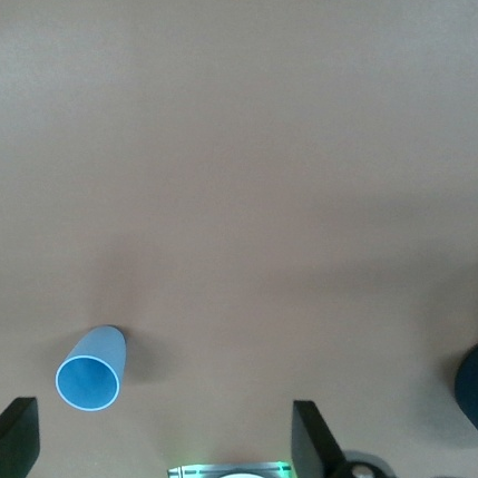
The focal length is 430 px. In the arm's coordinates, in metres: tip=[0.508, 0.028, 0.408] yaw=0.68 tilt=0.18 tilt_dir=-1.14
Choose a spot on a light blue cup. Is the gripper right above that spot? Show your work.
Light blue cup: pixel (89, 374)
Where the gripper would land: (200, 209)
Error right in the picture ~ -0.148 m
Error up in the picture ~ -0.215 m
Picture right, in the arm's axes = (cos(yaw), sin(yaw)) = (cos(0.68), sin(0.68)) = (0.778, 0.629)
Picture up, in the arm's axes = (-sin(yaw), cos(yaw)) = (-0.629, 0.778)
Move = error right * picture right + error up * picture up = -0.148 * (0.778, 0.629) + (-0.215) * (-0.629, 0.778) = (0.020, -0.260) m
Target = tip + move = (0.508, 0.028) + (0.020, -0.260) = (0.528, -0.232) m
Distance to move = sqrt(0.020**2 + (-0.260)**2) = 0.261 m
Lined up (within 0.02 m)? 0.261 >= 0.02, so no
